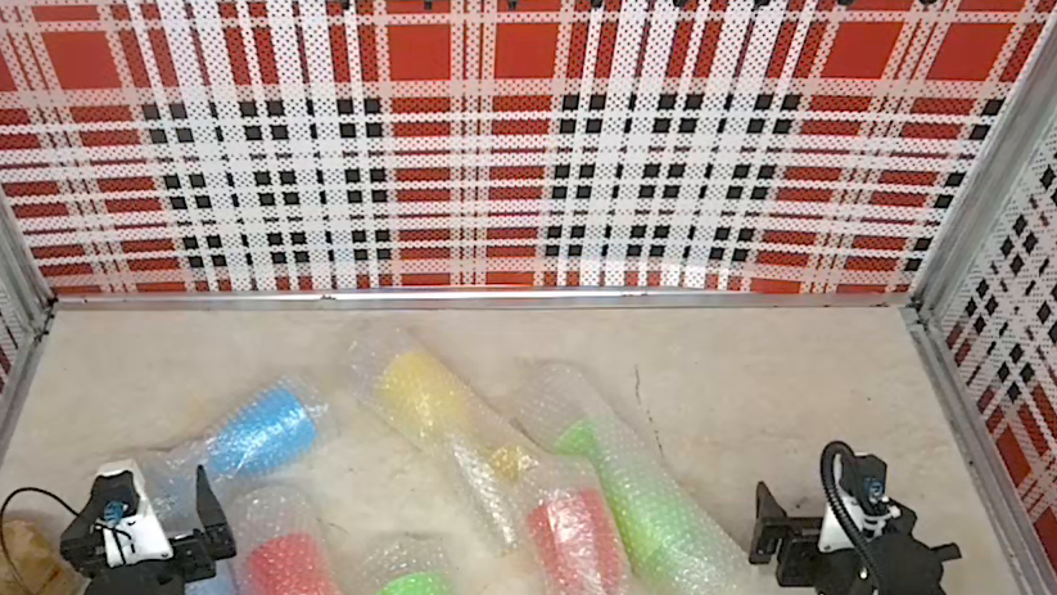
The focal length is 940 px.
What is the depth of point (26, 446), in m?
1.111
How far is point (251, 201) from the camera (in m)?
1.175
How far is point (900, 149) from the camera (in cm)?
111.2
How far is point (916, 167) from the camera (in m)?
1.130
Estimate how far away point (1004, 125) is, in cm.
106.1
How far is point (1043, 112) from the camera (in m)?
1.012
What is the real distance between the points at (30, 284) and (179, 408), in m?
0.289
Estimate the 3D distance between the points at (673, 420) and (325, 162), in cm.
51.8
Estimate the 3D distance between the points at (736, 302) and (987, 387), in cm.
31.9
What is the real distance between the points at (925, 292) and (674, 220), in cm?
35.1
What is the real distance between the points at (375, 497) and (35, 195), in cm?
56.3
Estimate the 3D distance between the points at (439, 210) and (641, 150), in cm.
25.9
